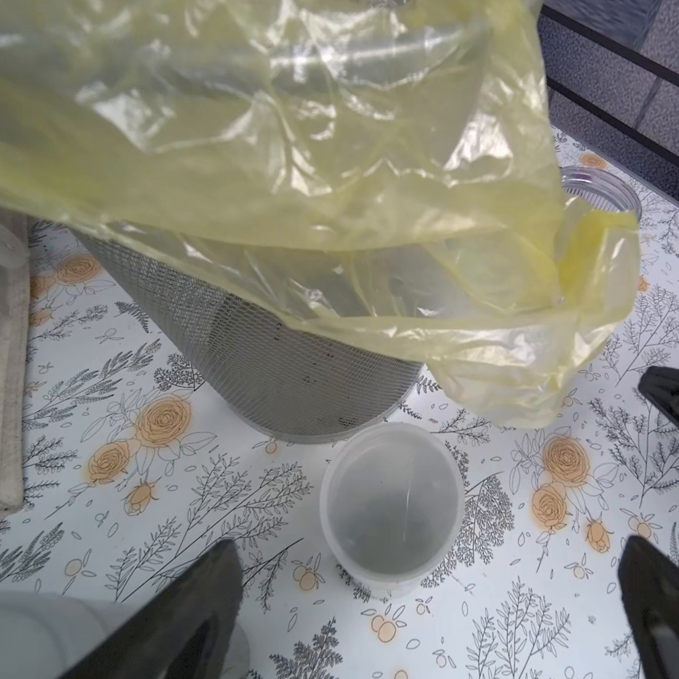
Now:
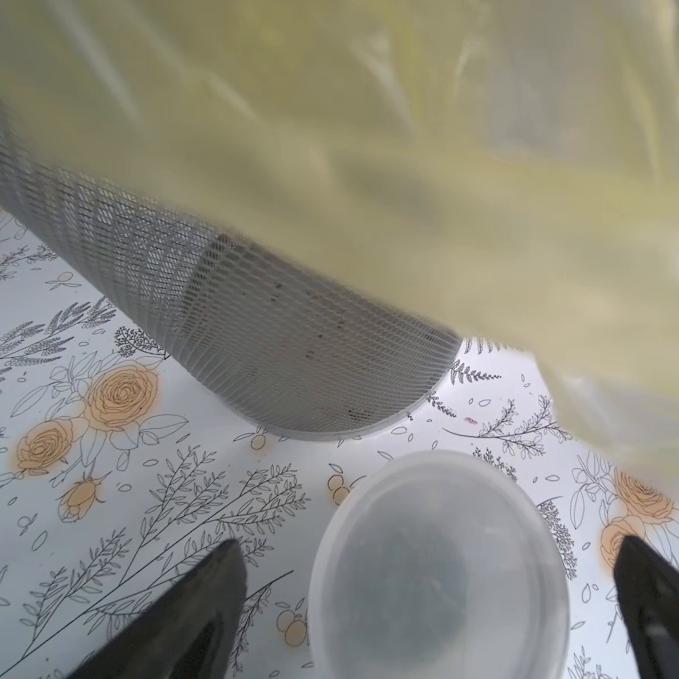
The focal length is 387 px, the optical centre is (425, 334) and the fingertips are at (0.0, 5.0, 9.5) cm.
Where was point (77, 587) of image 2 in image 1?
[144, 560]
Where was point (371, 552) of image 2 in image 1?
[351, 502]
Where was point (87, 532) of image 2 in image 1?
[148, 521]
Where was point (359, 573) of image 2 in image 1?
[345, 516]
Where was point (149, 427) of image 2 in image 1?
[187, 443]
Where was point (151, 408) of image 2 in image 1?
[187, 428]
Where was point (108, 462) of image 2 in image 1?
[158, 470]
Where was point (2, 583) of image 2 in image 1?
[88, 561]
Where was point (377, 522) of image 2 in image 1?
[352, 480]
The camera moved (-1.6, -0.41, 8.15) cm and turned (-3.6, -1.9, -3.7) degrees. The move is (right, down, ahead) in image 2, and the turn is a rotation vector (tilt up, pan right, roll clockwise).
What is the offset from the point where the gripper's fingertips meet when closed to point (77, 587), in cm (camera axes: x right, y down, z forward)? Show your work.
Match in image 1: (144, 560)
Lens distortion: small
Without the rotation = (144, 560) rotated by (3.6, 1.9, 3.7) degrees = (159, 507)
Shift in x = 159 - 77 = 82 px
Pixels from centre = 159 - 425 = -266 px
Depth = (focal length * move right - pixels from centre * move ahead) / shift = (387 * (-1.6) - (-266) * 8.15) / 82 = (-619.2 - (-2167.9)) / 82 = 1548.7 / 82 = 18.9 cm
Right of the camera ≈ -17.1 cm
Down from the camera ≈ 11.6 cm
From the fingertips = (right, down, depth) - fingertips = (-17.1, 11.6, 18.9) - (0.0, 5.0, 9.5) = (-17.1, 6.6, 9.4) cm
Between the fingers? no
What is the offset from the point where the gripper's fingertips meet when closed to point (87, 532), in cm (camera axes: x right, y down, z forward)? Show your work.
Match in image 1: (148, 521)
Lens distortion: small
Without the rotation = (148, 521) rotated by (3.6, 1.9, 3.7) degrees = (164, 471)
Shift in x = 164 - 87 = 77 px
Pixels from centre = 164 - 425 = -261 px
Depth = (focal length * move right - pixels from centre * move ahead) / shift = (387 * (-1.6) - (-261) * 8.15) / 77 = (-619.2 - (-2127.15)) / 77 = 1507.95 / 77 = 19.6 cm
Right of the camera ≈ -17.2 cm
Down from the camera ≈ 9.4 cm
From the fingertips = (right, down, depth) - fingertips = (-17.2, 9.4, 19.6) - (0.0, 5.0, 9.5) = (-17.2, 4.4, 10.1) cm
Between the fingers? no
